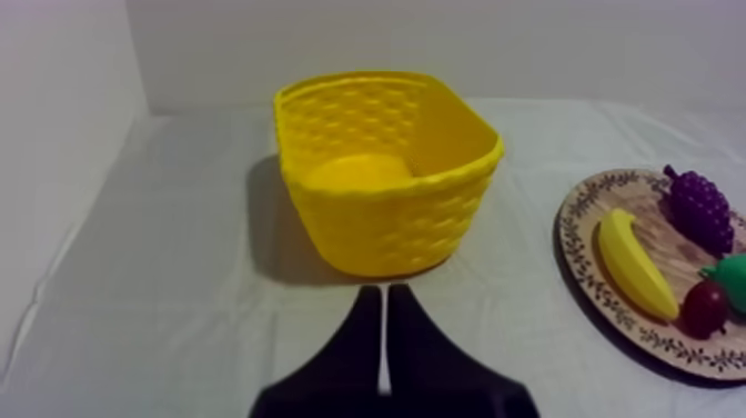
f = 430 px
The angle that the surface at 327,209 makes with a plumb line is 10°.
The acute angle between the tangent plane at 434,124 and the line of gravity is 15°.
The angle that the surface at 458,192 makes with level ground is 85°.
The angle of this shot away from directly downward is 51°.
